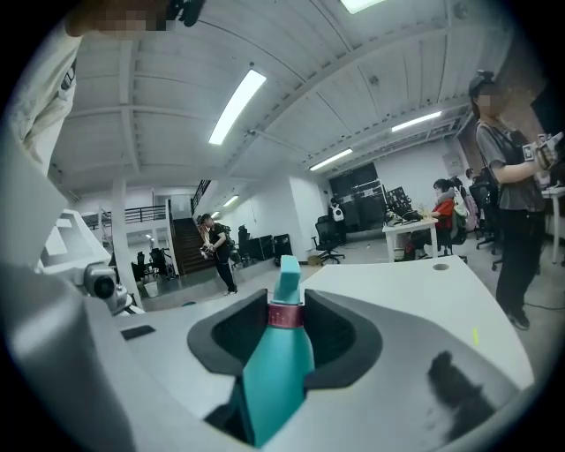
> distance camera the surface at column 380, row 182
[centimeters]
Approximately 368.5 centimeters
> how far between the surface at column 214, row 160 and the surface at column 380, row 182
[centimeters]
Approximately 480.5 centimeters
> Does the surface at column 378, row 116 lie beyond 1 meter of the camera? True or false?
True
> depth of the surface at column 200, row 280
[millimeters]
Approximately 2845 millimeters
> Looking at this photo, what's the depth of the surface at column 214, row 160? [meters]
Approximately 2.690 meters
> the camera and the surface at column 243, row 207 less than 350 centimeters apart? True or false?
False
